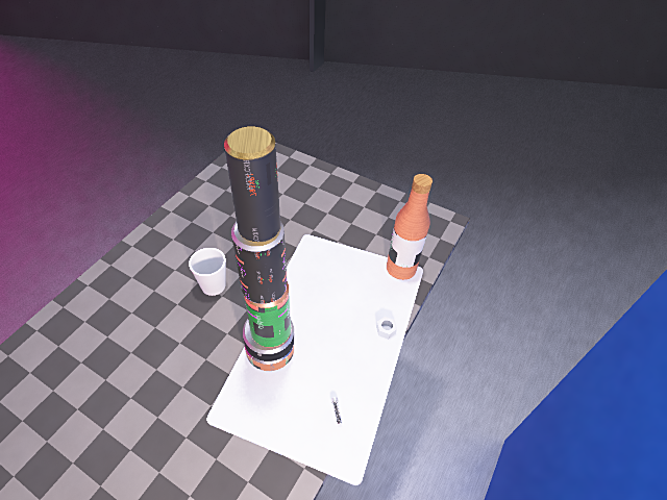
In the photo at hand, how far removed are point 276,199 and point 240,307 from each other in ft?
1.310

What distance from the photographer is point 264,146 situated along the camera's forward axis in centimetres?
47.2

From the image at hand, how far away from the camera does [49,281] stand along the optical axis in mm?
1959

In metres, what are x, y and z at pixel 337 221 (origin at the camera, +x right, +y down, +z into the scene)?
(0.007, -0.063, 1.032)

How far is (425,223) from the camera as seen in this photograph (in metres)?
0.827

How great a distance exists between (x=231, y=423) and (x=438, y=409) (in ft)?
3.701

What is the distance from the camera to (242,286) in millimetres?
642

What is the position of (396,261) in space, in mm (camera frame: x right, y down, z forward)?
(118, 23, 900)

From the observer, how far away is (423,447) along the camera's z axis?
1.602m

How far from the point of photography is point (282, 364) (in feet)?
2.583

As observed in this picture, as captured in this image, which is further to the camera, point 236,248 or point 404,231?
point 404,231

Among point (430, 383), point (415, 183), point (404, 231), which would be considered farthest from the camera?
point (430, 383)

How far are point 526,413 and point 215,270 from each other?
4.315ft

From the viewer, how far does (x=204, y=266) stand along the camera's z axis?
2.923 feet

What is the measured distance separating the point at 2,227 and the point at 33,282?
1.398ft

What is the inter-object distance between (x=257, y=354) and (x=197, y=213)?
41.8 centimetres

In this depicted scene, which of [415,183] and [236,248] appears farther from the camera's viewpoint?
[415,183]

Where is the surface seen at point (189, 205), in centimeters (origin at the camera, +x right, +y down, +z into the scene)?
(-32.6, -10.0, 104.5)

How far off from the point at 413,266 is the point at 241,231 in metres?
0.438

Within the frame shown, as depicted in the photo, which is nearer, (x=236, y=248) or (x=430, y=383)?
(x=236, y=248)

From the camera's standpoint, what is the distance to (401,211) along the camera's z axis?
2.729 feet

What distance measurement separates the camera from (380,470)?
5.075ft

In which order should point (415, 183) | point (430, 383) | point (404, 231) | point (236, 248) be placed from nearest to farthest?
1. point (236, 248)
2. point (415, 183)
3. point (404, 231)
4. point (430, 383)
